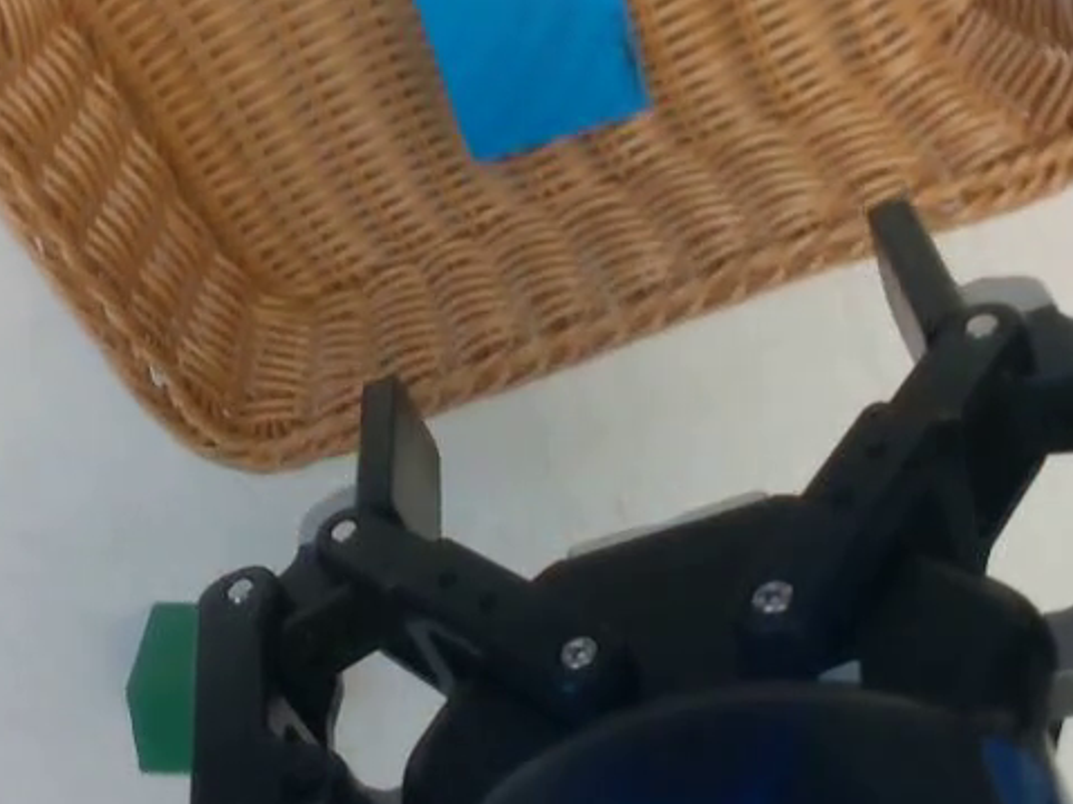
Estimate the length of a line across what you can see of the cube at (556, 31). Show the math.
Physical span ≈ 5.0 cm
Endpoints: (437, 63), (628, 13)
Apparent span = √((628 − 437)² + (63 − 13)²) = 197 px
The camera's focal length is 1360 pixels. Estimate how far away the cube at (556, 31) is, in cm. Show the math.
Depth = focal length × physical span ÷ apparent span = 1360 × 5.0 ÷ 197 = 34.5 cm
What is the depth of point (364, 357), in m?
0.434
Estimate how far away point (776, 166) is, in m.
0.403
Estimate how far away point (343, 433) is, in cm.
42.2
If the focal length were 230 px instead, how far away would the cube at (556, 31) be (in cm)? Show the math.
Depth = focal length × physical span ÷ apparent span = 230 × 5.0 ÷ 197 = 5.8 cm
